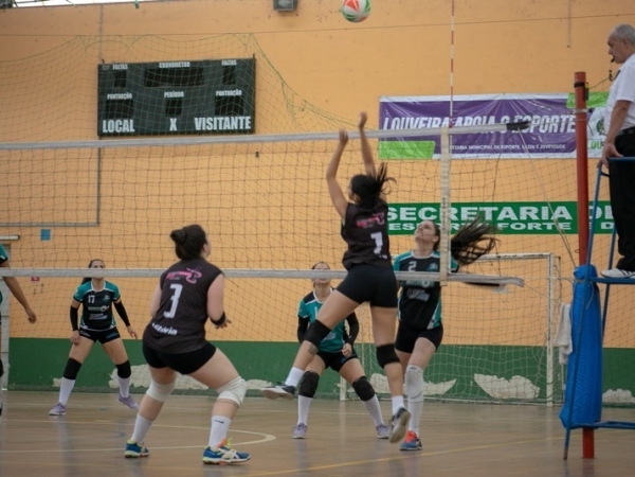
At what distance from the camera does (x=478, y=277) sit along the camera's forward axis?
9.81 meters

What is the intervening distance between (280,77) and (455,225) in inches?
166

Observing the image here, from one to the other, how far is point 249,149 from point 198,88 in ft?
4.90

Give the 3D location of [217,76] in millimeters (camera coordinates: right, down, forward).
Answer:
(-1837, -2964, 19969)

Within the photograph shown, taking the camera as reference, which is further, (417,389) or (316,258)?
(316,258)

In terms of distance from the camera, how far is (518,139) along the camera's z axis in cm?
1897

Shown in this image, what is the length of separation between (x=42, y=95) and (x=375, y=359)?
814cm

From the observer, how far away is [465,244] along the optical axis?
10633mm

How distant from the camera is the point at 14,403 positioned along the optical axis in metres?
17.5

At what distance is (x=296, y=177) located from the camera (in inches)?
762

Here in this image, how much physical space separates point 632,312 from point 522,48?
16.0ft

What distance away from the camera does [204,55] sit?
20266 mm

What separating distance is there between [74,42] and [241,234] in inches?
199

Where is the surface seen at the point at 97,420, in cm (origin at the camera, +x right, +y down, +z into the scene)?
(-289, 239, 1432)

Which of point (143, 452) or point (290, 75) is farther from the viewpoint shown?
point (290, 75)

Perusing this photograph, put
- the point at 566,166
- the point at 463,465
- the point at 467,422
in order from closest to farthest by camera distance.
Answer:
the point at 463,465
the point at 467,422
the point at 566,166

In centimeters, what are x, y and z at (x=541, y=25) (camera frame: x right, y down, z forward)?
(386, -366, 1877)

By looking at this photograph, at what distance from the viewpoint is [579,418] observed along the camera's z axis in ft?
30.2

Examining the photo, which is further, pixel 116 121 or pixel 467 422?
pixel 116 121

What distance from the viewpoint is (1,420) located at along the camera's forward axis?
13.7 m

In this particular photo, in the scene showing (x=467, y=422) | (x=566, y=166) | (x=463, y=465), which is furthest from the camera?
(x=566, y=166)

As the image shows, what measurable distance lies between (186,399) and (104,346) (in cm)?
373

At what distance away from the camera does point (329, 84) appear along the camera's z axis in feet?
64.8
